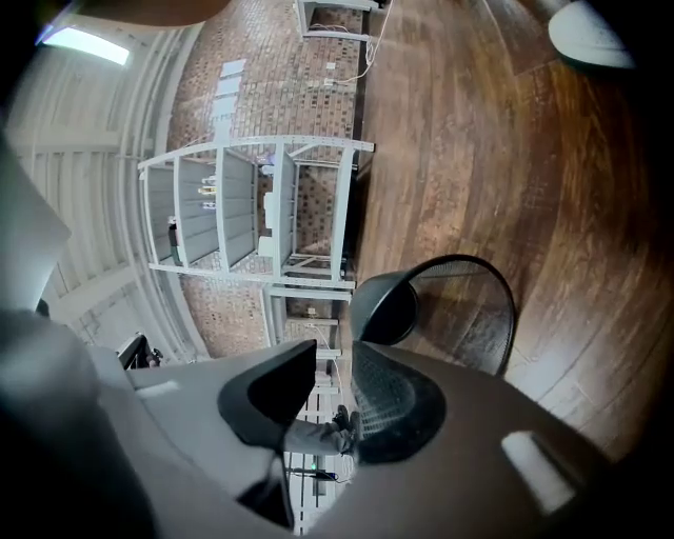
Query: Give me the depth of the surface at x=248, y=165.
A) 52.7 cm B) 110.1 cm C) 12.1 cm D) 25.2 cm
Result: B
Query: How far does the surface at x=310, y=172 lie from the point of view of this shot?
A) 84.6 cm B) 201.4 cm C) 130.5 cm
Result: C
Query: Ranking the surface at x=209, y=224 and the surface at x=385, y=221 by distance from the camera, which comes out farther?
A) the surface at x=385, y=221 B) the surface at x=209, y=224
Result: B
